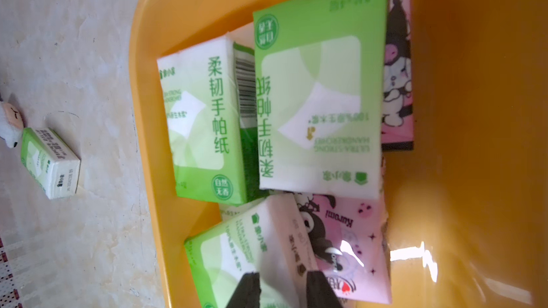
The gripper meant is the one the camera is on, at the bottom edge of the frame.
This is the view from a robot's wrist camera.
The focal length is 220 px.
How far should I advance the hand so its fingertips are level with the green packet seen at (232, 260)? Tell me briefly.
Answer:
2.0 cm from the fingertips.
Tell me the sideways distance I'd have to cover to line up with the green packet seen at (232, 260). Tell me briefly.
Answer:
My estimate is 2.5 cm left.
